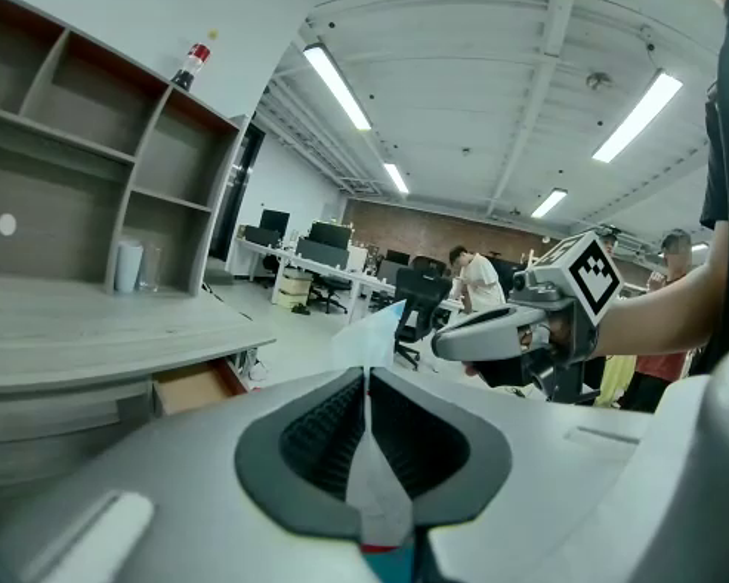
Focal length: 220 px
how far past point 457,172 is point 355,216, depth-wise
Report lengths in meters. Answer in a sentence.
Behind point 457,172, at a greater camera distance, sits point 355,216, by 1.93 meters.
Tell me how much more distant point 436,231 is than point 271,292. Report lengths in meters. Answer in a sentence.
The depth of point 436,231 exceeds that of point 271,292 by 1.06 meters.
As seen in the photo, which lies farther from the camera: point 512,135 or point 448,144? Answer in a sentence.
Between point 448,144 and point 512,135, the one that lies farther from the camera is point 448,144.
What's the z-distance of point 314,324 from the camera? Report lengths in meters. Answer in a sentence.
The distance from the camera to point 314,324 is 2.83 meters.
